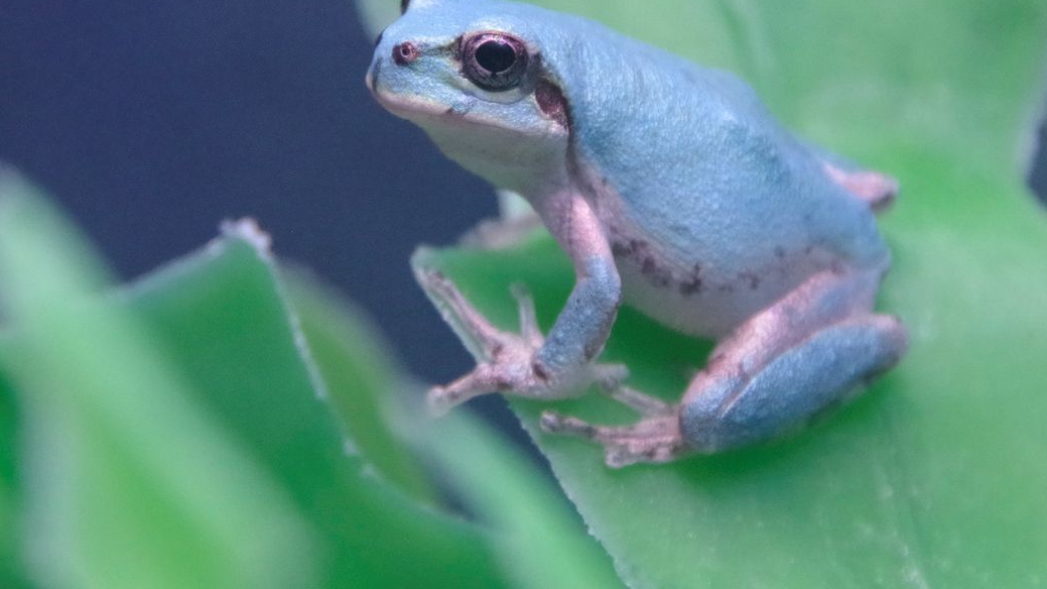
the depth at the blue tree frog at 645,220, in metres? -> 0.081 m.
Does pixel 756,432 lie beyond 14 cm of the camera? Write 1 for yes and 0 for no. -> 0
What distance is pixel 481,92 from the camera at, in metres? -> 0.077 m or so.
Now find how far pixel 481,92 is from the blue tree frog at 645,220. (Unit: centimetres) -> Estimated: 1.1 cm.
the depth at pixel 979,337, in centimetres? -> Close to 8.5 cm.
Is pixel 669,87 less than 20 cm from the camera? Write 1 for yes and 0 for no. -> 1
